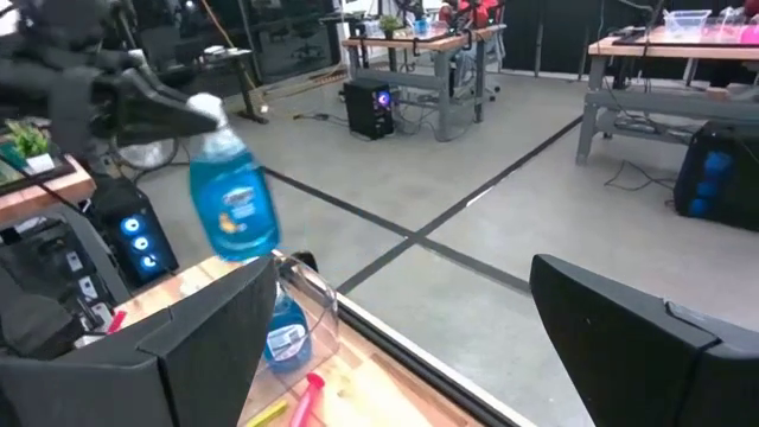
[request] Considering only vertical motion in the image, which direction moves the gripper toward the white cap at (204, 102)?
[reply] up
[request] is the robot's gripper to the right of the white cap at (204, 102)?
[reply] Yes.
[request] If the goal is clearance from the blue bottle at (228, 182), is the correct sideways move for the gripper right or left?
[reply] right
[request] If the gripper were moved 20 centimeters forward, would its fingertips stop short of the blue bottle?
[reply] Yes.
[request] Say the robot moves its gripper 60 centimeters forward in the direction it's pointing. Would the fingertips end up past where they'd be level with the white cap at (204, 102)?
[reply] Yes.
